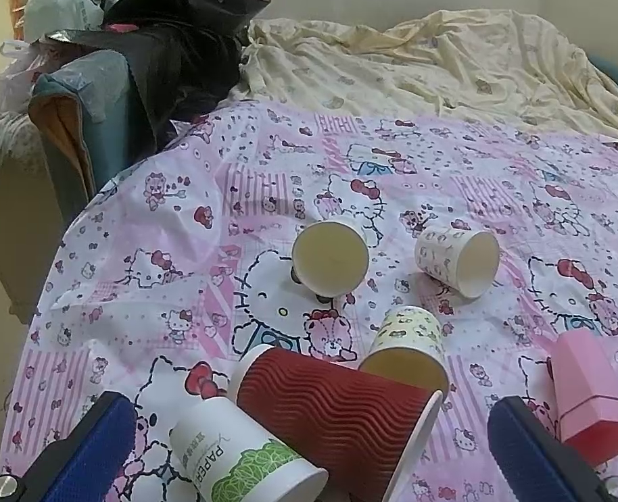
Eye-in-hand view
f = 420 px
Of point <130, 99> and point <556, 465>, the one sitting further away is point <130, 99>.
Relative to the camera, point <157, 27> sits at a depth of 86 cm.
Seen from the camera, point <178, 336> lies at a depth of 33 cm.
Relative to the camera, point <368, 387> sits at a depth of 24 cm.
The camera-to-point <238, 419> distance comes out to 23 cm.
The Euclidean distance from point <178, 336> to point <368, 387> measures 17 cm.
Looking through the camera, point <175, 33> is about 88 cm away.
